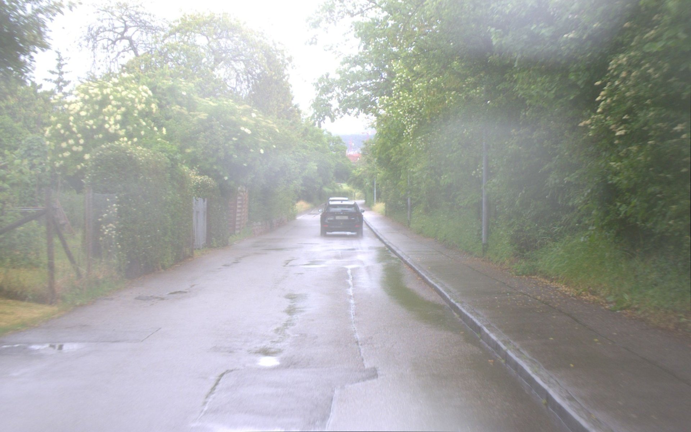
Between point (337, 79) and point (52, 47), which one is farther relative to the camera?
point (337, 79)

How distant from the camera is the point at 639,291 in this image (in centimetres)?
1381

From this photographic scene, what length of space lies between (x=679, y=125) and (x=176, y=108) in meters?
27.4

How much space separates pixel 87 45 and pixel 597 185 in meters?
41.1

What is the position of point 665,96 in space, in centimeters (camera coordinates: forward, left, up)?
(1165, -304, 108)

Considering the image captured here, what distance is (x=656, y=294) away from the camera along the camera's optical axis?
12074 millimetres

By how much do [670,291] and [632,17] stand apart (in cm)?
292

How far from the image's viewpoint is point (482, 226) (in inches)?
1283

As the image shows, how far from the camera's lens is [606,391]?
8.62 metres

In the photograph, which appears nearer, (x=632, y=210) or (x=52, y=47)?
(x=52, y=47)

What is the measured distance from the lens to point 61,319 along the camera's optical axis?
14.8m

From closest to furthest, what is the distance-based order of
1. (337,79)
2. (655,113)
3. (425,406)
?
(425,406) → (655,113) → (337,79)

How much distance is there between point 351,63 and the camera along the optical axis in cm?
3529

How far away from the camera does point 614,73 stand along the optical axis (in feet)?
43.0

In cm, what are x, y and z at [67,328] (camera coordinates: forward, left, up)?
(1406, 315, -132)

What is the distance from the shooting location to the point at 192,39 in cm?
5092

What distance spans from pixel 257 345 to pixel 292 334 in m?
1.07

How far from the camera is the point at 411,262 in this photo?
28.1 meters

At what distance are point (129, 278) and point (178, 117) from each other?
2172 cm

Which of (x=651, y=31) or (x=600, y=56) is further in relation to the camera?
(x=600, y=56)

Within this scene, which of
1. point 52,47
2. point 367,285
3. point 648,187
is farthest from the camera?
point 367,285

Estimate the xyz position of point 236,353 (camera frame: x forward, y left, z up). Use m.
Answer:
(11.88, 1.03, -1.36)

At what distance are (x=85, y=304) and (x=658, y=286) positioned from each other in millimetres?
7510
